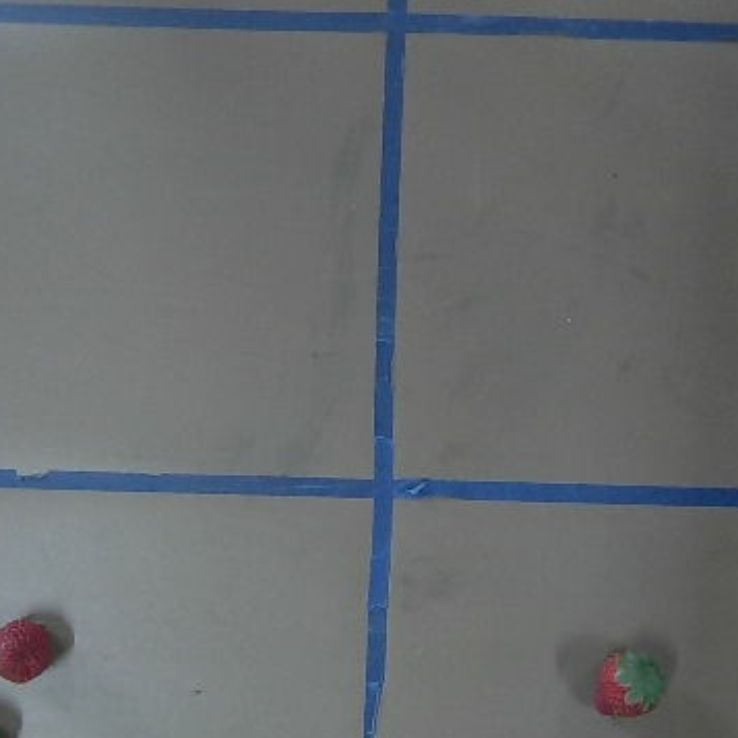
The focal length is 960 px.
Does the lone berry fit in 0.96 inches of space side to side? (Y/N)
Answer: N.
